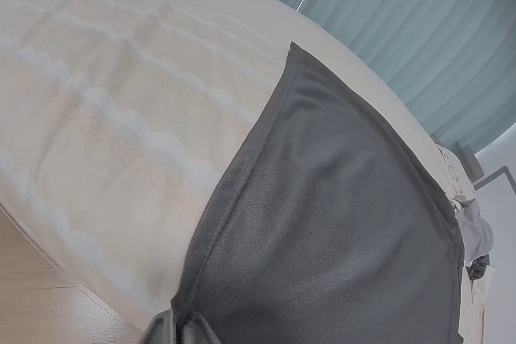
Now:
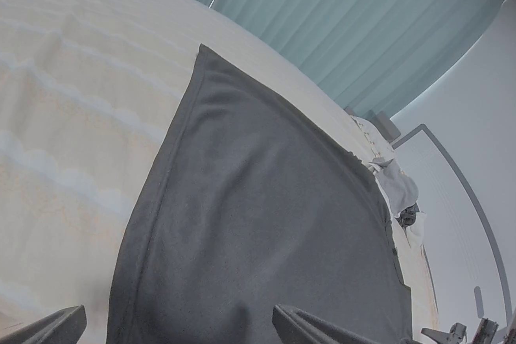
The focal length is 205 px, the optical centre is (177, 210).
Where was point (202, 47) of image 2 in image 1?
[293, 44]
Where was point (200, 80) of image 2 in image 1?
[293, 73]
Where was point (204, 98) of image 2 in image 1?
[298, 88]
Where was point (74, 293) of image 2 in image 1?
[143, 255]
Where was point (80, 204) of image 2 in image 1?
[167, 168]
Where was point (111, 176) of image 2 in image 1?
[201, 148]
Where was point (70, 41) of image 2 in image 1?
[165, 24]
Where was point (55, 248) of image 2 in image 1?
[134, 204]
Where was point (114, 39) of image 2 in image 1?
[208, 28]
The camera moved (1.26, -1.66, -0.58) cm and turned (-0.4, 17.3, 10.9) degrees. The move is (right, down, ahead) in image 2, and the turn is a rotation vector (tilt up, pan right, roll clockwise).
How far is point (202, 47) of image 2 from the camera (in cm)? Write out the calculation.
Match in image 1: (293, 44)
Lens distortion: too large to triangulate
Depth by eye ~ 31.2 cm
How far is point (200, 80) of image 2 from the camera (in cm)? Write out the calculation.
Match in image 1: (293, 73)
Lens distortion: too large to triangulate
Depth by eye ~ 23.7 cm
